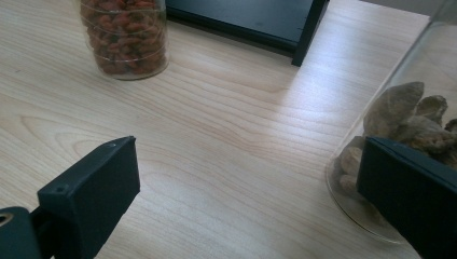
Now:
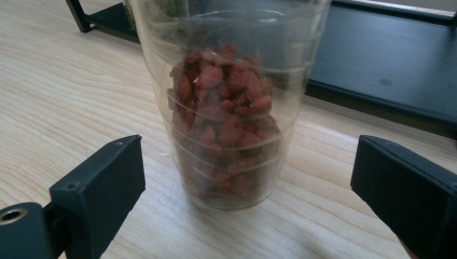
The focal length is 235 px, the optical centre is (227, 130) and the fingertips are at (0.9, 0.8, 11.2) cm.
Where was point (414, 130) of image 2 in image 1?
[270, 52]
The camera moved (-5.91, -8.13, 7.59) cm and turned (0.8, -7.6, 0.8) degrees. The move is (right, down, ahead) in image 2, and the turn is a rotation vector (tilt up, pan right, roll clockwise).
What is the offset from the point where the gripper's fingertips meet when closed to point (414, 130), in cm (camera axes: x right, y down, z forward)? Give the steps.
Same point in image 1: (270, 52)
Lens distortion: small
Without the rotation = (270, 52) rotated by (-0.8, 7.6, -0.8) degrees = (302, 52)
Shift in x = 302 − 414 = -112 px
Pixels from centre = 302 − 227 = 75 px
Depth = (focal length × move right − pixels from centre × move ahead) ÷ shift = (235 × (-5.91) − 75 × 7.59) ÷ (-112) = (-1388.85 − 569.25) ÷ (-112) = -1958.1 ÷ (-112) = 17.5 cm
Right of the camera ≈ 14.1 cm
Down from the camera ≈ 0.0 cm
Offset = (right, down, depth) − fingertips = (14.1, 0.0, 17.5) − (0.9, 0.8, 11.2) = (13.2, -0.8, 6.3) cm
Between the fingers? no
